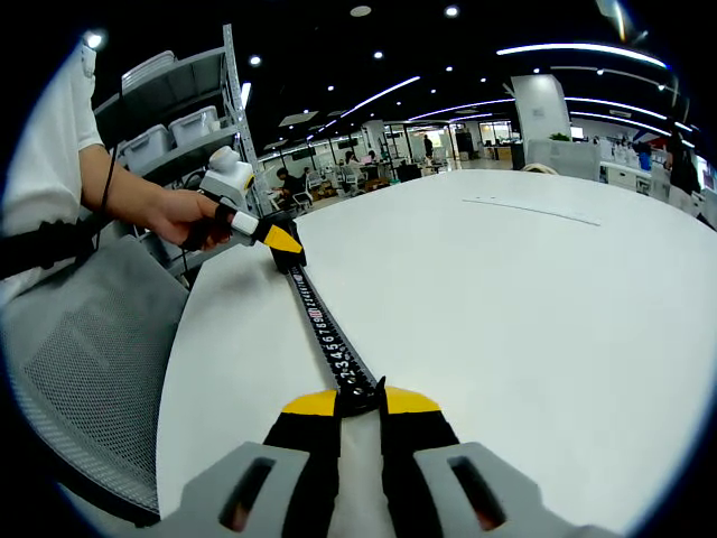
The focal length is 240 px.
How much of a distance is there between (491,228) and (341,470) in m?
0.335

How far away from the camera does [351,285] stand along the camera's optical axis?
0.254m

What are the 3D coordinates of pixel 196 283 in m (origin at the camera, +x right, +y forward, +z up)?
(-0.363, 0.432, -0.009)

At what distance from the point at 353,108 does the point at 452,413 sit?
6188 mm

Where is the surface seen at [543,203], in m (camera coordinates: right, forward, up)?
(0.359, 0.350, 0.149)

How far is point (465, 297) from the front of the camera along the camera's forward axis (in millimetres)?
187

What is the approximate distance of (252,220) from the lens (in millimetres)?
285

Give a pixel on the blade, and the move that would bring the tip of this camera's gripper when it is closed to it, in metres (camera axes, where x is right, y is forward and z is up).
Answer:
[324,332], offset (-0.032, 0.050, 0.021)

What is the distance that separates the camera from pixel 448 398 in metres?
0.114

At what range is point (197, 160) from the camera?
3.385 feet

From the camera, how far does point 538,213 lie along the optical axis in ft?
1.035

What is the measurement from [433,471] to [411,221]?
1.302 feet

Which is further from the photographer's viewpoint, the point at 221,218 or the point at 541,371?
the point at 221,218

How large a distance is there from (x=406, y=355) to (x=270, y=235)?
23.8 cm

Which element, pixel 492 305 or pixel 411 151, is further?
pixel 411 151

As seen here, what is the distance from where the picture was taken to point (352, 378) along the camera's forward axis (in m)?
0.124

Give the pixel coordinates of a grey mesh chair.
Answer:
[80,370]

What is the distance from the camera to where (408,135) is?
523.5cm

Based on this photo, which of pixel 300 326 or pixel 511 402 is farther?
pixel 300 326
